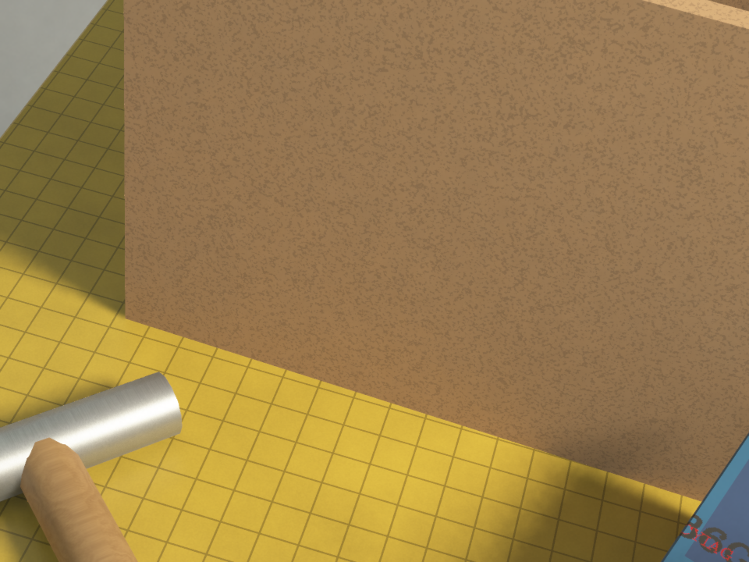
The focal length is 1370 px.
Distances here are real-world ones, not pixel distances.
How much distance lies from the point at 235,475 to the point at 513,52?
20.8 centimetres

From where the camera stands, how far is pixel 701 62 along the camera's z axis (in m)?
0.436

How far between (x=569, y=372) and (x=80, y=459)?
19.4cm

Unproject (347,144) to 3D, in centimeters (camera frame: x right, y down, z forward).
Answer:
(-1.0, -5.0, 50.1)

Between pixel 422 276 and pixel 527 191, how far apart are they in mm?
64

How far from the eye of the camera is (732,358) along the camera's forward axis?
51.4 cm

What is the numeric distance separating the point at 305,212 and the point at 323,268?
0.028 meters

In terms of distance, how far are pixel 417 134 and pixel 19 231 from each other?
0.233 metres

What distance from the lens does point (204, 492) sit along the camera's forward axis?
0.542 meters

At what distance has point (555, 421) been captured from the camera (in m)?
0.565

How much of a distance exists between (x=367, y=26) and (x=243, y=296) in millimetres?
150

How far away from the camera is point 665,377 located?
0.530 metres

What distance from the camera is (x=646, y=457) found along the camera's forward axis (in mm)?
563

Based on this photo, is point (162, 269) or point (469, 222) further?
point (162, 269)

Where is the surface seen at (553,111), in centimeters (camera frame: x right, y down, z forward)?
(6.1, -5.8, 46.5)

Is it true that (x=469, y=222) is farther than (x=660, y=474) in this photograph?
No

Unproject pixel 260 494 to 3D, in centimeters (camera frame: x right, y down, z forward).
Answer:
(-4.6, 8.5, 54.5)

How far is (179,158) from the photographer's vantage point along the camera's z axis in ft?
1.739

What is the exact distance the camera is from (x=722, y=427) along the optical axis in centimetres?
53.9

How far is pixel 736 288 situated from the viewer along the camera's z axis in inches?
19.34

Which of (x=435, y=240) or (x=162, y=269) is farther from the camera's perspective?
(x=162, y=269)
